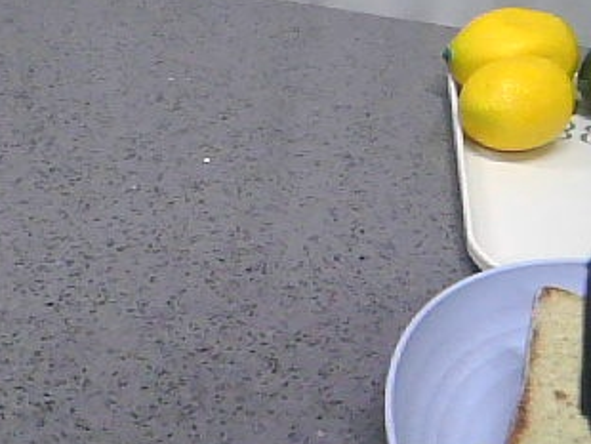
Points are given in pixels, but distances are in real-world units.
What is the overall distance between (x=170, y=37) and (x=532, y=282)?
343 mm

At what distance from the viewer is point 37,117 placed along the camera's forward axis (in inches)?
20.65

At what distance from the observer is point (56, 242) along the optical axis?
1.407ft

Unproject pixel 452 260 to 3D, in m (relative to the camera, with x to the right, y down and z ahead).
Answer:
(0.076, 0.018, 0.459)

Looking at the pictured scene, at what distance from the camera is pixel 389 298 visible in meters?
0.43

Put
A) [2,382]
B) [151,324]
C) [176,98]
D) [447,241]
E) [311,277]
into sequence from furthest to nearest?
[176,98], [447,241], [311,277], [151,324], [2,382]

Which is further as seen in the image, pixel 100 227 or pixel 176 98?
pixel 176 98

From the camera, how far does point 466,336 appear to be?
38.2 centimetres

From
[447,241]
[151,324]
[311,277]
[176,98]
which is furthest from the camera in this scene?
[176,98]

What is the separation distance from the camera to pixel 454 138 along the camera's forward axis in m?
0.55

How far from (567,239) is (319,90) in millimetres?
193

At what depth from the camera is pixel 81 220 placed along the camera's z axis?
446 millimetres

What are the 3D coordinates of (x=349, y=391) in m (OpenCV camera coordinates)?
(0.021, 0.065, 0.374)

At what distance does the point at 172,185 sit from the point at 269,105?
11.7 cm

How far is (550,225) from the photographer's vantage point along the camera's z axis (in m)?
0.50

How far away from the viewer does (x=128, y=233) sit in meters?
0.44

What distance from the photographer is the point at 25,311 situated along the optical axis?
1.270 feet

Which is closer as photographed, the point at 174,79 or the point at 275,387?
the point at 275,387

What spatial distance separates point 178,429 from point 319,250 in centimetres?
13.2

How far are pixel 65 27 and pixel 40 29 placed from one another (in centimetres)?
1.7

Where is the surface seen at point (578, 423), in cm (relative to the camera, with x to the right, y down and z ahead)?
(9.4, 6.6, 32.2)

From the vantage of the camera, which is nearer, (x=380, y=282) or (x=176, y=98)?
(x=380, y=282)

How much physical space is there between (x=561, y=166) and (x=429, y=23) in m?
0.23
